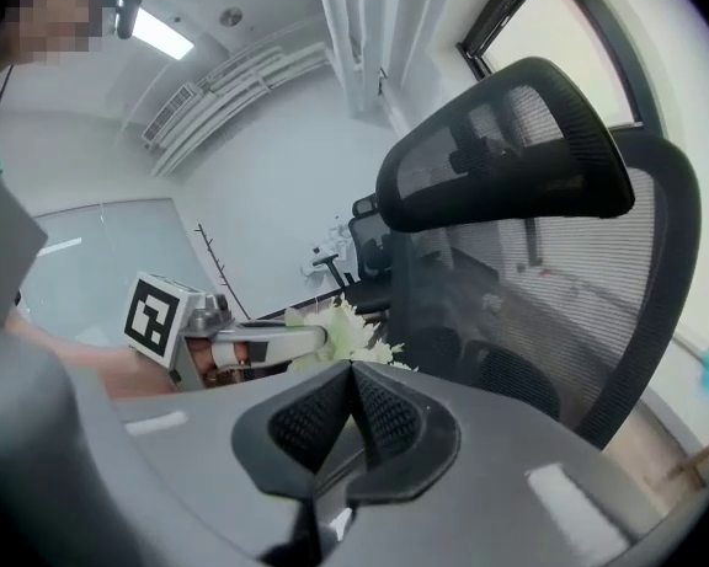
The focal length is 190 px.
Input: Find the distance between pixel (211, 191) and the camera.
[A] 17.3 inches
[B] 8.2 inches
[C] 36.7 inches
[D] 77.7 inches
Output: D
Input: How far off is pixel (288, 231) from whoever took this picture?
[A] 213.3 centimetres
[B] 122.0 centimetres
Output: A
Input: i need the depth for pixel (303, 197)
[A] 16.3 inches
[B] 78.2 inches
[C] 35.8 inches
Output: B
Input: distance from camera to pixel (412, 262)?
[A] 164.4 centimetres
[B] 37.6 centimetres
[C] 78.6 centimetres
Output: B
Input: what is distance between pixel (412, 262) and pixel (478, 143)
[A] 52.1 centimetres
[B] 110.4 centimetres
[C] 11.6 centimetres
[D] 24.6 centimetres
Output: D
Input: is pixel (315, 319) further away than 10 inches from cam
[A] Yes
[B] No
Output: B
